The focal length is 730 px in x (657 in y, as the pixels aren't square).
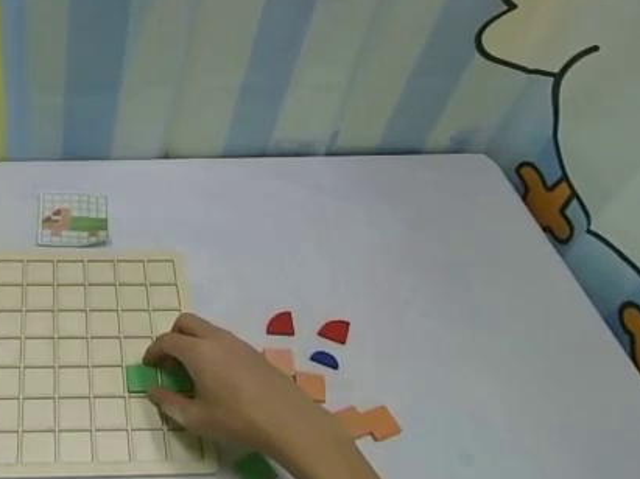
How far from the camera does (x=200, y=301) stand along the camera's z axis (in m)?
0.705

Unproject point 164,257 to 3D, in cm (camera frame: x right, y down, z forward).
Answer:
(-14.8, 2.3, 72.3)

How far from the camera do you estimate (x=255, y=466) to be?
0.629 metres

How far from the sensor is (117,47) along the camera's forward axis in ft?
2.108

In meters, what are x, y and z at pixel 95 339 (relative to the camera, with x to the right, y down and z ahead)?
(-0.195, 0.103, 0.650)

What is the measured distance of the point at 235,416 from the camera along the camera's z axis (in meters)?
0.562

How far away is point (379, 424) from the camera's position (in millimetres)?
684

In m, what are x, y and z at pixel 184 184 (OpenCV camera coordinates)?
(-0.142, -0.063, 0.800)

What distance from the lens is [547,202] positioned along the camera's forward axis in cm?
92.8

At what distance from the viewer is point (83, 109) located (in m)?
0.703

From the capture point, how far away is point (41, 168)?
767 mm

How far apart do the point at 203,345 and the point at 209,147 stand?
0.322 metres

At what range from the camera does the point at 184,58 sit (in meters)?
0.699
